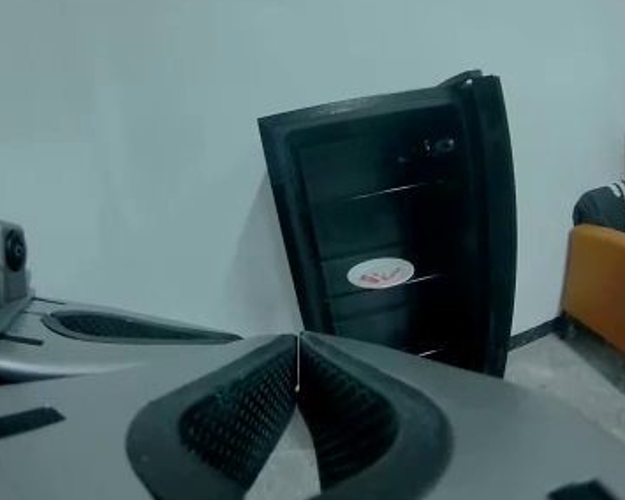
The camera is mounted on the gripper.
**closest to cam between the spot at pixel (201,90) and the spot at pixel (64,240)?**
The spot at pixel (201,90).

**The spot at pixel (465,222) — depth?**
Approx. 0.502 metres.

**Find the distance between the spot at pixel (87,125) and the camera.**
Approx. 0.651 metres.

